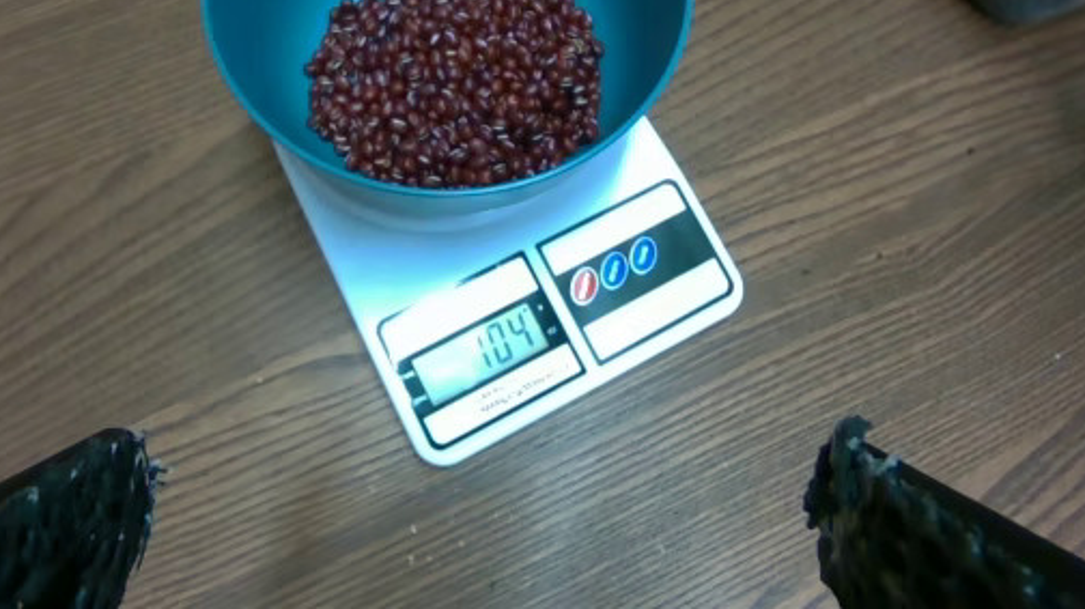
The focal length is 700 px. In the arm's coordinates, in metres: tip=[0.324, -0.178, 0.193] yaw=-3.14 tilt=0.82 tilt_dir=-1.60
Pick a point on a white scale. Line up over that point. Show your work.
White scale: pixel (519, 300)
Going straight down, the gripper lands at: (472, 480)
Offset right in the image ≈ 0.017 m
Offset up in the image ≈ 0.070 m
Image right, in the arm's axes = (cos(yaw), sin(yaw)) = (cos(-3.14), sin(-3.14)) = (-1.000, -0.002)
Image up, in the arm's axes = (-sin(yaw), cos(yaw)) = (0.002, -1.000)
Move = offset right · image right + offset up · image up = 0.017 · (-1.000, -0.002) + 0.070 · (0.002, -1.000) = (-0.017, -0.070) m
New position = tip + move = (0.324, -0.178) + (-0.017, -0.070) = (0.307, -0.248) m
Length of the move = √((-0.017)² + (-0.070)²) = 0.072 m
Lined up before moving (within 0.02 m)? 0.072 ≥ 0.02, so no
